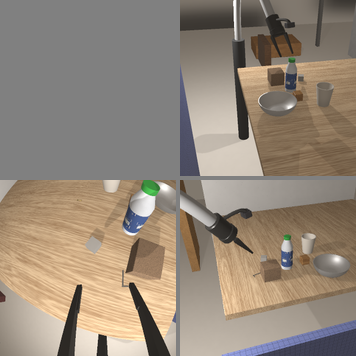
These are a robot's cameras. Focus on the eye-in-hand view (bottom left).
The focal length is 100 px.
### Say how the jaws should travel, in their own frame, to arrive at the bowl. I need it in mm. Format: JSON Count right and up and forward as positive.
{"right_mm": 270, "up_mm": 166, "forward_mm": 250}

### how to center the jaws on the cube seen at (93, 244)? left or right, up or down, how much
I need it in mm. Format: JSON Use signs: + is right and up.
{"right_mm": -20, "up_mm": 15}

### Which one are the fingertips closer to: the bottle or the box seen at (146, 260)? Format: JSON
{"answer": "box"}

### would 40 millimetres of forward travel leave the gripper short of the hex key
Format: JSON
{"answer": true}

